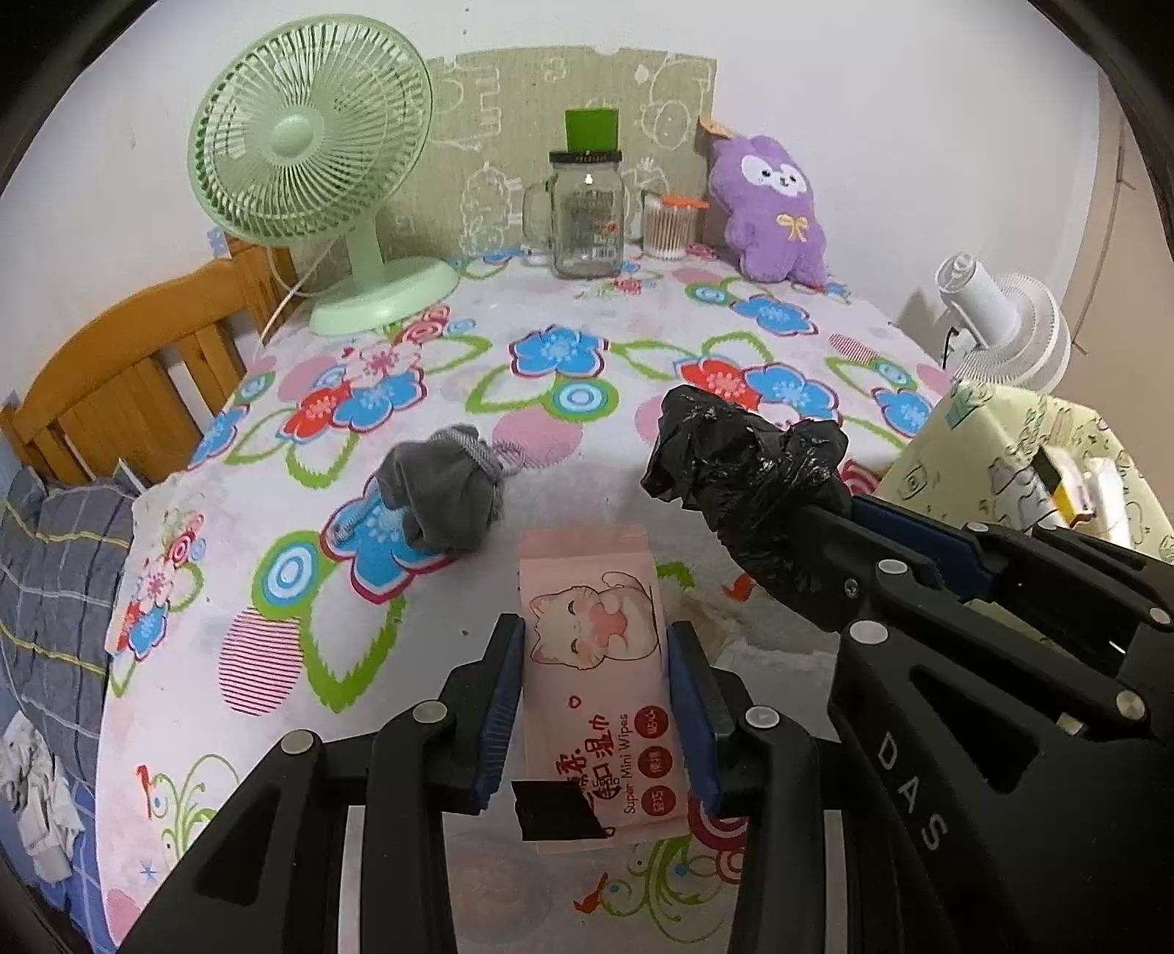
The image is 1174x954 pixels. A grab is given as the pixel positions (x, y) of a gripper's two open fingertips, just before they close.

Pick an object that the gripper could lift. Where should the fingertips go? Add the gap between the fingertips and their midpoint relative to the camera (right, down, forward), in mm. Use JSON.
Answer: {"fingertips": [[374, 545], [517, 448]], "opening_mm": 86, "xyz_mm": [-68, -9, 206]}

